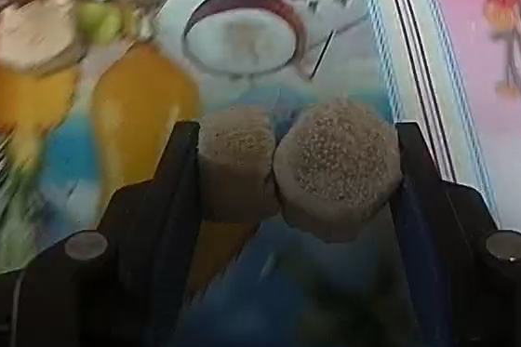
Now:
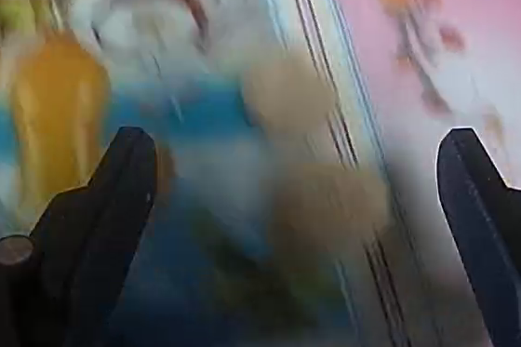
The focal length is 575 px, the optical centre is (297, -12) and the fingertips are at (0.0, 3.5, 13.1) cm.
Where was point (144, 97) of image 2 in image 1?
[235, 112]
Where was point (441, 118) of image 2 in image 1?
out of view
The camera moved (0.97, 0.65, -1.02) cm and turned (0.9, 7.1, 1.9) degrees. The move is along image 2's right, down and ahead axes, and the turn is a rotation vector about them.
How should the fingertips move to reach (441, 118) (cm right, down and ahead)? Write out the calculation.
In image 1: out of view, so can't triangulate
Estimated depth ~ 16.2 cm
Right of the camera ~ 4.2 cm
Down from the camera ~ 3.8 cm
From the fingertips = (right, down, depth) - fingertips = (4.2, 3.8, 16.2) - (0.0, 3.5, 13.1) = (4.2, 0.3, 3.1) cm
Between the fingers? no
